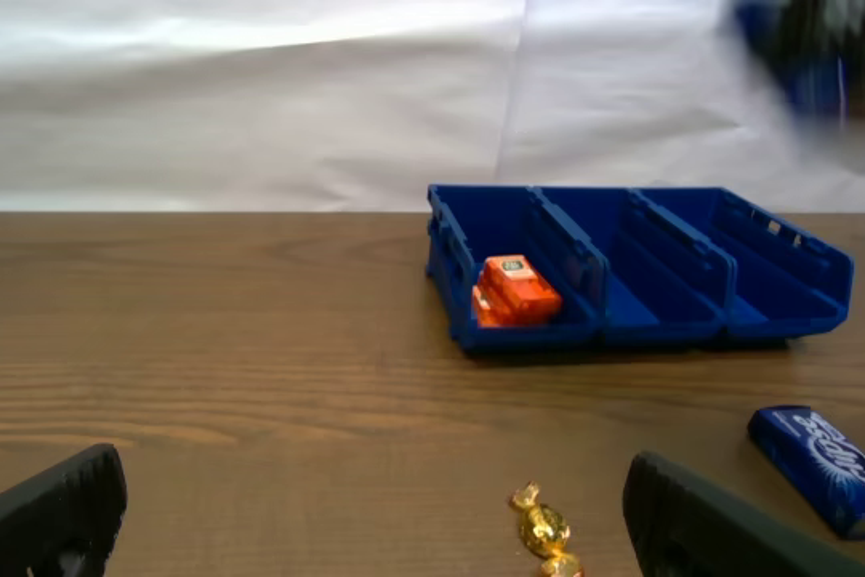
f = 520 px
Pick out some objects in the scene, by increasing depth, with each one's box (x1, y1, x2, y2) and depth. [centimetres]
1. gold wrapped candy: [511, 482, 585, 577], 26.1 cm
2. orange small box: [479, 255, 562, 325], 38.7 cm
3. blue plastic bin: [641, 188, 854, 340], 41.4 cm
4. blue plastic bin: [537, 188, 730, 345], 43.0 cm
5. blue plastic bin: [426, 186, 606, 351], 48.7 cm

